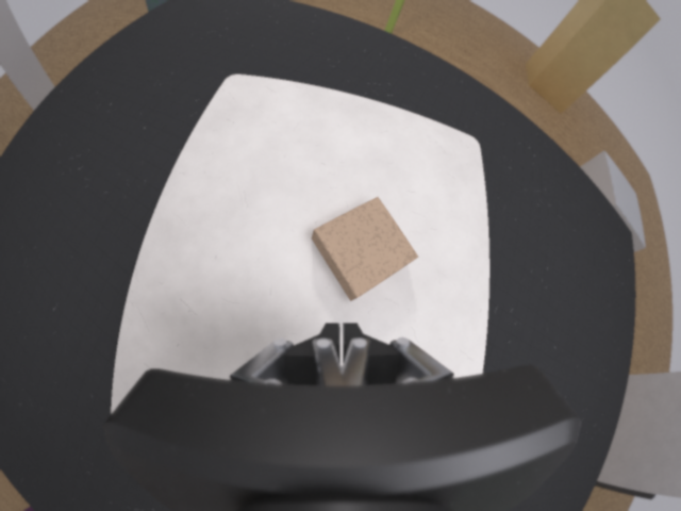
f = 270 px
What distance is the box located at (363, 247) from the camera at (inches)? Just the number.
8.7
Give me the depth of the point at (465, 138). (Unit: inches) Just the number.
12.6
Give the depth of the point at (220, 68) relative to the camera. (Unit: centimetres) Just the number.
28.4
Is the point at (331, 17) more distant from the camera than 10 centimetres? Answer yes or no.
yes
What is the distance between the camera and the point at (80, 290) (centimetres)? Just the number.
18.2
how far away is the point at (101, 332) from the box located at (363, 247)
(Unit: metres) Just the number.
0.259
